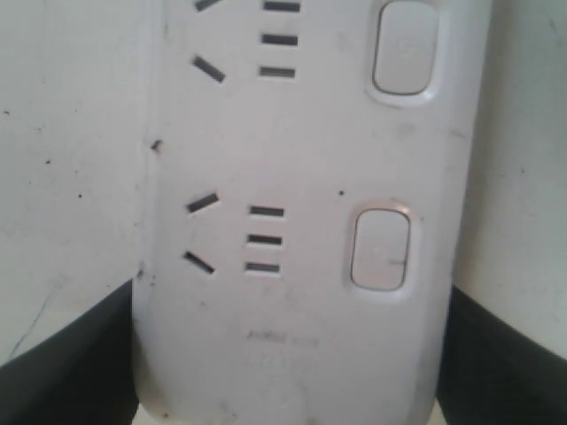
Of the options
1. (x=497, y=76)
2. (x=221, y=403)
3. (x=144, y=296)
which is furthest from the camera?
(x=497, y=76)

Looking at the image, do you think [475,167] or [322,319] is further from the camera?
[475,167]

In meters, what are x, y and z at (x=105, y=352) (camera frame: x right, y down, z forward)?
(-0.033, 0.030, 0.082)

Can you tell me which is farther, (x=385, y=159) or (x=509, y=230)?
(x=509, y=230)

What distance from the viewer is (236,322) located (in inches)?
3.28

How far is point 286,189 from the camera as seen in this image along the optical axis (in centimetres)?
7.9

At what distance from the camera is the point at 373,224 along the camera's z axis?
0.260 ft

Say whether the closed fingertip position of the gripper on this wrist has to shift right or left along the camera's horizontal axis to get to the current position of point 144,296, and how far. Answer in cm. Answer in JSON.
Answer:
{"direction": "left", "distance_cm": 2.9}

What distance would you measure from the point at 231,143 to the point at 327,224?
0.075ft

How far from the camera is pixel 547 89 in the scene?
11.6 centimetres

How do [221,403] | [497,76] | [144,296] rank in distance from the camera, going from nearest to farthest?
[221,403] < [144,296] < [497,76]

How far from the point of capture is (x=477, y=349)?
8.3cm

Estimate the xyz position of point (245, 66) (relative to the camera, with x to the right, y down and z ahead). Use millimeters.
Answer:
(-6, -22, 77)

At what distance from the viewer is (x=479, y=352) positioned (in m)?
0.082

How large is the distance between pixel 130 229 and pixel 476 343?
96mm

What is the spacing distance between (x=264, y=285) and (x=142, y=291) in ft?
0.081

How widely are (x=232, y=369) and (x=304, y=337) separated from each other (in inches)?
0.61

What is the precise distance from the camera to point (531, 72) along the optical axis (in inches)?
4.55

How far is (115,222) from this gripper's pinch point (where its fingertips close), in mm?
57

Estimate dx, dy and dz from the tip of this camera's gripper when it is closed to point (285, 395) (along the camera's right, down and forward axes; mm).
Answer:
(-1, 8, -34)

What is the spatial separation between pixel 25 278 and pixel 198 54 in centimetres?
10.1

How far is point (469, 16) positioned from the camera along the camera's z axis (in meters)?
0.076

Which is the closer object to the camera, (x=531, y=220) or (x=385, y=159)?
(x=385, y=159)

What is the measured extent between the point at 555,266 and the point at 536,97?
46 millimetres

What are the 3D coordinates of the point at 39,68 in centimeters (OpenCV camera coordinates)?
(-6.9, -3.6, 12.6)

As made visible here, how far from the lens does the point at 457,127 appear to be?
78 millimetres
